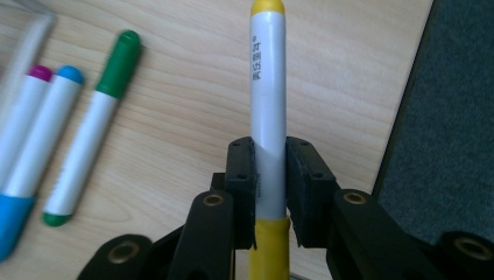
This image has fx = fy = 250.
- the green marker near column 92, row 127 longest visible dimension: 13.3 centimeters
- the green marker near column 92, row 127 width: 1.6 centimeters
- measured depth of the green marker near column 92, row 127: 16.2 centimeters
- the yellow marker near column 267, row 88 distance from viewpoint: 9.9 centimeters
